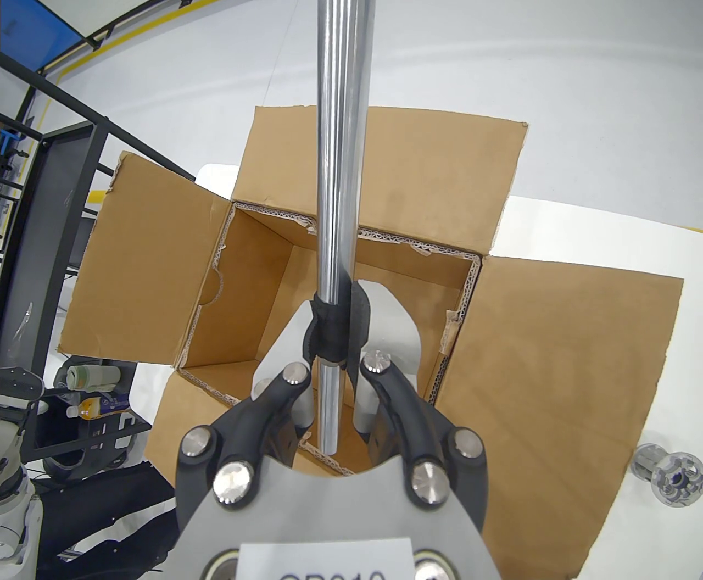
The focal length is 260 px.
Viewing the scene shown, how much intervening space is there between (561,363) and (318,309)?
0.18m

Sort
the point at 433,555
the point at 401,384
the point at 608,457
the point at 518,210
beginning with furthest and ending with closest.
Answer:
the point at 518,210 > the point at 608,457 > the point at 401,384 > the point at 433,555

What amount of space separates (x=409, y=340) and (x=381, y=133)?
0.25m

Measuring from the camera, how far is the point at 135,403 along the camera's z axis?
566 mm

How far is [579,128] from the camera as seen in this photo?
2.887 feet

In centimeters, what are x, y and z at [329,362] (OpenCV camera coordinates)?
(-0.5, 3.4, 11.7)

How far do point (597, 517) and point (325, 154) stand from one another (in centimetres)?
24.5

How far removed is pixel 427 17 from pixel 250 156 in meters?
1.51

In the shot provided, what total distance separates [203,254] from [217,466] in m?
0.31

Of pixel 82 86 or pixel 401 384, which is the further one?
pixel 82 86

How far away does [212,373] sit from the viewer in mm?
350

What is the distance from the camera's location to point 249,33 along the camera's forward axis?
5.057ft

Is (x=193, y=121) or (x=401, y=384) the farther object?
(x=193, y=121)

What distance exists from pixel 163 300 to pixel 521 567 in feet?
1.31

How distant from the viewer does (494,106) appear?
1.00 meters

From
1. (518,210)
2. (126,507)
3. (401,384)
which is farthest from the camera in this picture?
(126,507)

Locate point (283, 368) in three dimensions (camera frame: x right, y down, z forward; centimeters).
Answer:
(-1.9, 2.7, 8.8)

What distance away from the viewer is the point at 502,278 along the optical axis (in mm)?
210

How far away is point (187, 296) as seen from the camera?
0.33 meters

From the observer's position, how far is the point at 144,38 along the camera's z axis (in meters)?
1.93

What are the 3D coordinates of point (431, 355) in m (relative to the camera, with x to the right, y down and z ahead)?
(0.124, 0.095, 0.362)

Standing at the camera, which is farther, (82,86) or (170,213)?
(82,86)

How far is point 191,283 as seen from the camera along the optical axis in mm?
330
